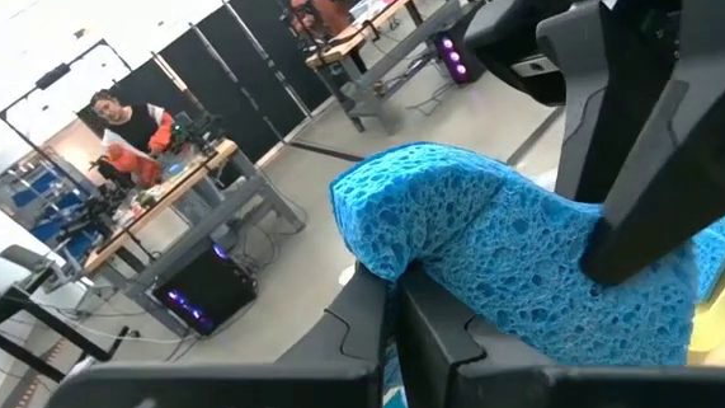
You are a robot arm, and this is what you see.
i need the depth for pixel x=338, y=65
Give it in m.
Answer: About 3.47 m
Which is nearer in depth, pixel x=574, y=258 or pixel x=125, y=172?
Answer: Pixel x=574, y=258
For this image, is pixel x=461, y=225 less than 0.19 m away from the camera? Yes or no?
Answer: Yes
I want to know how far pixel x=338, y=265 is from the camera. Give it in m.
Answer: About 2.54 m
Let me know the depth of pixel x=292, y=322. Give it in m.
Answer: About 2.36 m
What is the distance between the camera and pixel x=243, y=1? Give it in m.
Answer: About 4.47 m
